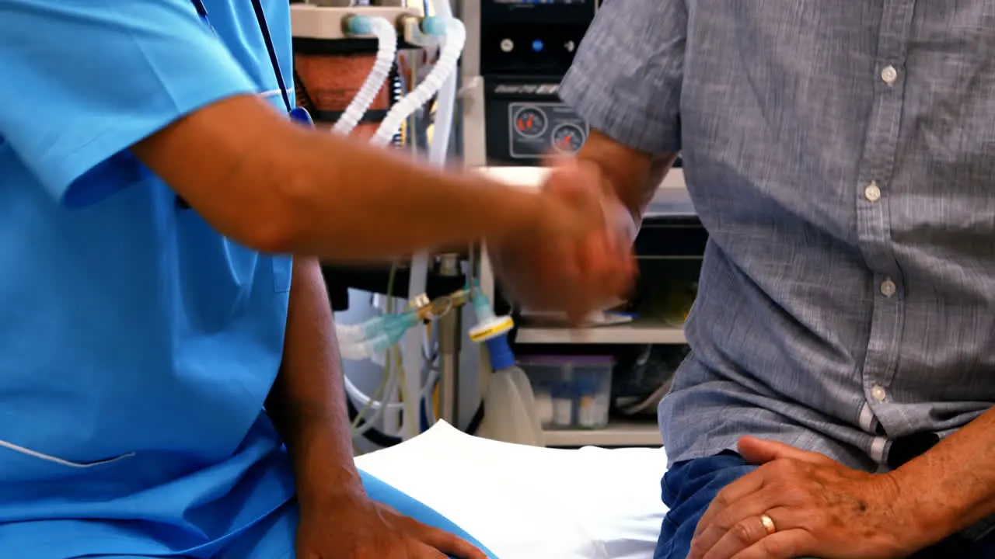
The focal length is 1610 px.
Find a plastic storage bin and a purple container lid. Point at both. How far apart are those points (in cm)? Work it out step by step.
Plastic storage bin: at (570, 389), depth: about 272.1 cm
Purple container lid: at (566, 360), depth: about 269.4 cm
Gap in the image plane: about 5.1 cm
Depth gap = 272.1 - 269.4 = 2.7 cm
Straight-line distance = sqrt(gap in the image plane^2 + depth gap^2) = sqrt(5.1^2 + 2.7^2) = 5.8 cm
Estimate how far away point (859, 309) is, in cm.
165.9
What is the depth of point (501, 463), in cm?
205.4
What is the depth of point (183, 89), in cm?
127.7
